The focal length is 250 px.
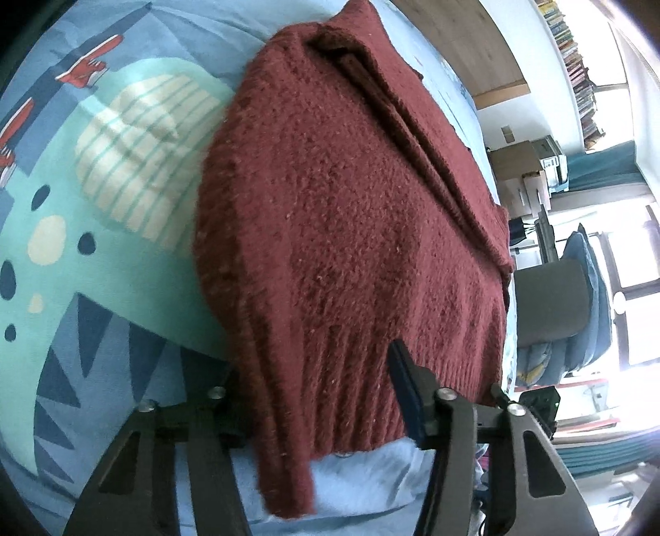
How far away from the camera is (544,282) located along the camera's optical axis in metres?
1.024

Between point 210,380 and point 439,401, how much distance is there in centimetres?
9.3

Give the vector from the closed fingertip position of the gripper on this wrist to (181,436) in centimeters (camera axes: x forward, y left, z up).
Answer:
(-7.4, 4.6, -1.5)

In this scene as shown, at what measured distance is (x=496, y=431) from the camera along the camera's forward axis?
0.196 feet

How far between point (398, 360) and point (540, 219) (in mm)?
2214

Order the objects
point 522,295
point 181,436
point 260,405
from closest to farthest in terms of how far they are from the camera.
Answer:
point 181,436
point 260,405
point 522,295

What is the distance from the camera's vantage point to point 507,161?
165.8 cm

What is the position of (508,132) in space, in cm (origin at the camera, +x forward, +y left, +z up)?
(156.1, -156.5, 127.5)

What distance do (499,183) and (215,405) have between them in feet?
7.675

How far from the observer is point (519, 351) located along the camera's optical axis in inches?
39.87

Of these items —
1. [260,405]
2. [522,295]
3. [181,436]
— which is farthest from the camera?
[522,295]

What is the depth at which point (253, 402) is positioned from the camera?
3.27 inches

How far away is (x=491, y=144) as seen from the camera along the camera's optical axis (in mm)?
1750

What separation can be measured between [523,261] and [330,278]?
257.3 centimetres

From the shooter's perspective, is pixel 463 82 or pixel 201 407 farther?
pixel 463 82

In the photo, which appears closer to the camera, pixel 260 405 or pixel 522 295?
pixel 260 405

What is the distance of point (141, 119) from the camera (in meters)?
0.081

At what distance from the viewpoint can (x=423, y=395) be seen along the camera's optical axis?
0.078 meters

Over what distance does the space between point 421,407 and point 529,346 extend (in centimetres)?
136.6

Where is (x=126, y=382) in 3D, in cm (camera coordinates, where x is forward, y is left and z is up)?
(7.4, 8.7, -4.5)

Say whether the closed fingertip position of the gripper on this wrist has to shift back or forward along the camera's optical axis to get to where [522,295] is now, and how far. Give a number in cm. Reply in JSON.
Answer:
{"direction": "forward", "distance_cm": 99.5}

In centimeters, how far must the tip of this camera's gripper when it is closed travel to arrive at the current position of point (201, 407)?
7.7

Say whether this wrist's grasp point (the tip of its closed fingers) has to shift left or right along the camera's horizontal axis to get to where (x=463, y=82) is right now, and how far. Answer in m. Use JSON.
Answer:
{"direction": "right", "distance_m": 1.002}

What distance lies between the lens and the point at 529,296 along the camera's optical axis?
3.546ft

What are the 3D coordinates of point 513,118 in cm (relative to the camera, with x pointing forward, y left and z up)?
(140.4, -153.9, 133.5)
